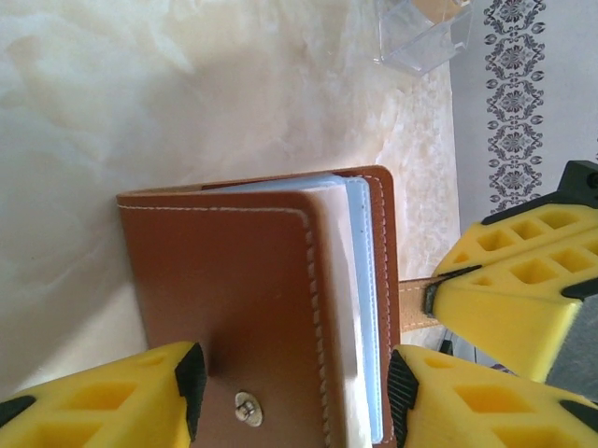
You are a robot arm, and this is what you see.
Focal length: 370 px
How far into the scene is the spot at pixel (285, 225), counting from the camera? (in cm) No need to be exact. Roughly 7 cm
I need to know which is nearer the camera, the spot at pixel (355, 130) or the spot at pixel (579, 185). The spot at pixel (579, 185)
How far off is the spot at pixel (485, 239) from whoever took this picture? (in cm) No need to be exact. Roughly 14 cm
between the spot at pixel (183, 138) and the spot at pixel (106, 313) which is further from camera The spot at pixel (183, 138)
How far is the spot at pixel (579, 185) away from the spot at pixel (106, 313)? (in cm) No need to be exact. Roughly 19 cm
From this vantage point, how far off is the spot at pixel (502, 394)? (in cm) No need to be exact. Roughly 7 cm
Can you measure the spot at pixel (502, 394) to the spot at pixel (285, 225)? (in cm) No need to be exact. Roughly 5 cm
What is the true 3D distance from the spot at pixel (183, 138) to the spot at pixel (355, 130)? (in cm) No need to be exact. Roughly 15 cm
